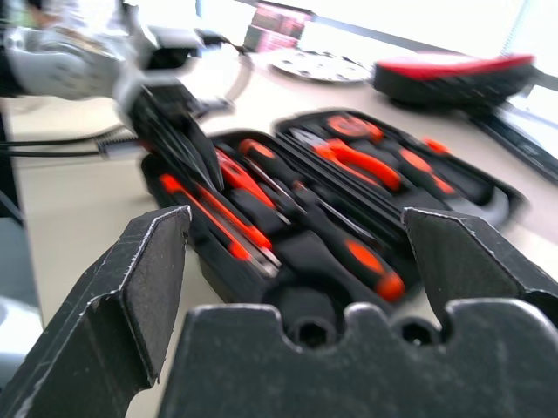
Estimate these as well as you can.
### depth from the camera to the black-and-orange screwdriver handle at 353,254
24 cm

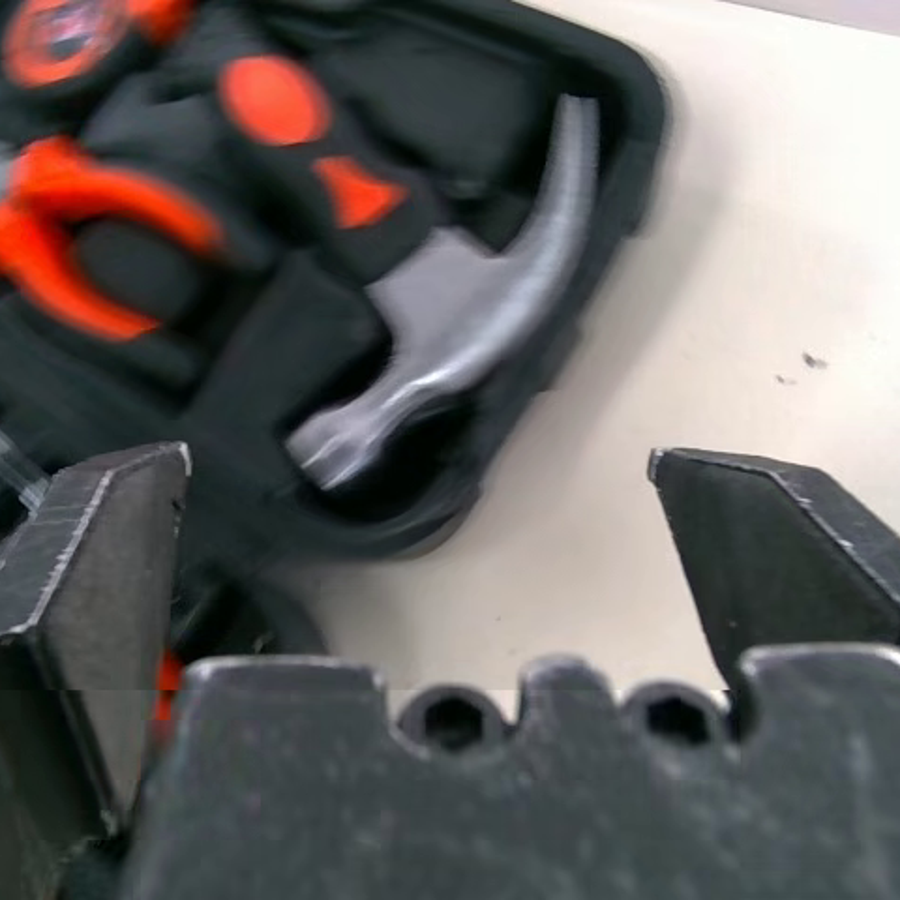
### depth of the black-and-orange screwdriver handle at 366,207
18 cm

